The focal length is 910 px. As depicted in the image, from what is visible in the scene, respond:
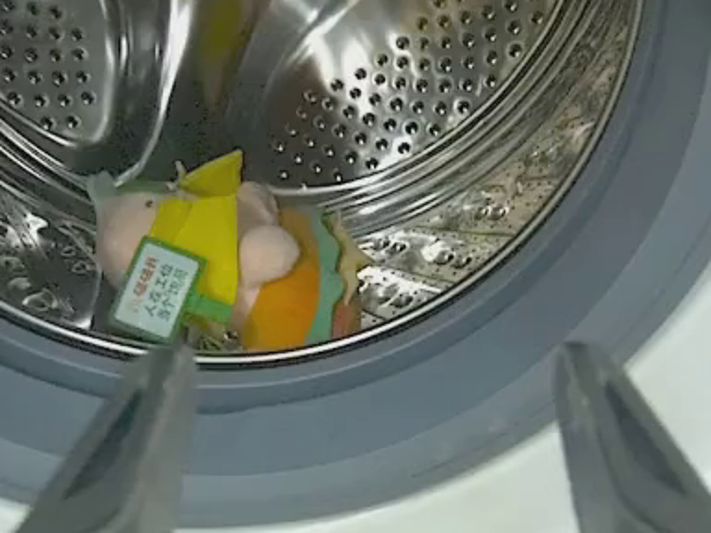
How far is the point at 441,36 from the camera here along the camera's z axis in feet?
2.12

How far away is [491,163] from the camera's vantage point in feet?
2.16

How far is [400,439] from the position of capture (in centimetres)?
32.7

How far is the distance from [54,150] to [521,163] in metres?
0.33

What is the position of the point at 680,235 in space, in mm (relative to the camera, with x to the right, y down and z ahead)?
(103, -10, 285)

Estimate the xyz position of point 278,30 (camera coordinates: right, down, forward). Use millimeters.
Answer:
(-53, -161, 632)

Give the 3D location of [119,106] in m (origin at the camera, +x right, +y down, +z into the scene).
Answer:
(-0.166, -0.111, 0.648)

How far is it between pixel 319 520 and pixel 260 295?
196 mm

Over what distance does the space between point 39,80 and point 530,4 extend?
13.45 inches

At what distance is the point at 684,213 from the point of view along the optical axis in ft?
0.92

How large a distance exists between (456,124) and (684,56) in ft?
1.34

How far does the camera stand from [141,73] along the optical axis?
0.64 meters

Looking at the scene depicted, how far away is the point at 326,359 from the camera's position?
393mm

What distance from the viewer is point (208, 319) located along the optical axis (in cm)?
50.7

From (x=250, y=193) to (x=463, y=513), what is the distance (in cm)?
26.9

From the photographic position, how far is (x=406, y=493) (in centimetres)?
33.8

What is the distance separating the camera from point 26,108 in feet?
2.10
